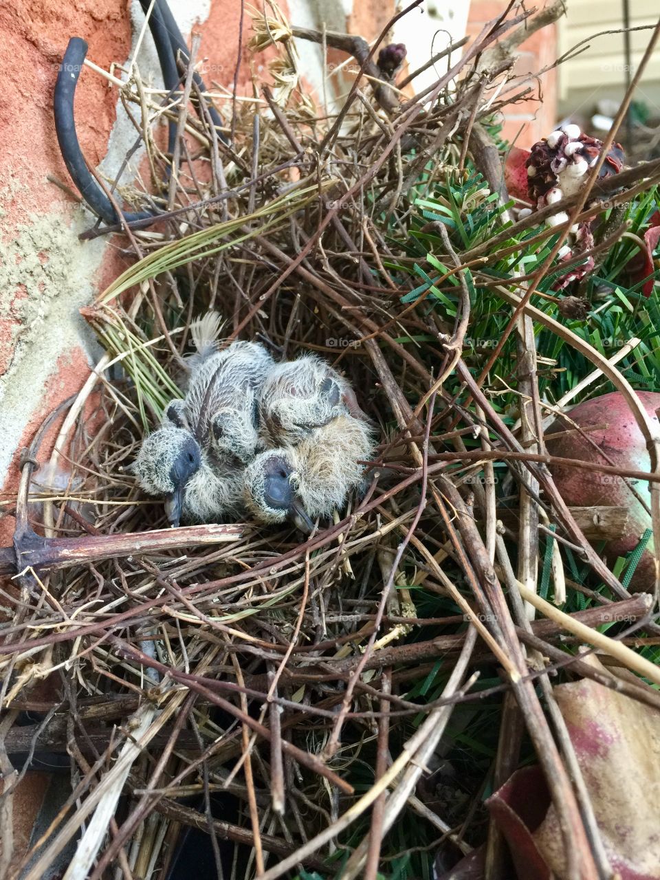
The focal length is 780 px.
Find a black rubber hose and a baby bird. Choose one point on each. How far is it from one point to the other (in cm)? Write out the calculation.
Black rubber hose: pixel (72, 137), depth ≈ 30.9 cm
Baby bird: pixel (207, 430), depth ≈ 33.7 cm
Difference in the image plane ≈ 12.5 cm
Depth difference = 33.7 - 30.9 = 2.8 cm
Total distance = sqrt(difference in the image plane^2 + depth difference^2) = sqrt(12.5^2 + 2.8^2) = 12.8 cm
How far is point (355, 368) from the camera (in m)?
0.35
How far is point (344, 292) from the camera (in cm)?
32.6
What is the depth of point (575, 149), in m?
0.31
